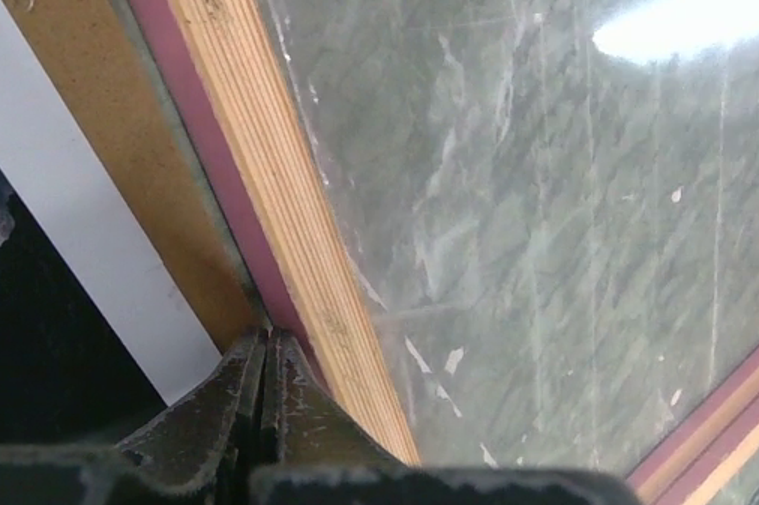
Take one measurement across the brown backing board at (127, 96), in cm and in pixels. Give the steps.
True size ≈ 1.6 cm
Endpoints: (80, 125), (153, 81)
Apparent size = √((153 − 80)² + (125 − 81)²) = 85 px
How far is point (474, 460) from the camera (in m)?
0.215
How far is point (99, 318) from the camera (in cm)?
12.8
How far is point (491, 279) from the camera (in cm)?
19.5
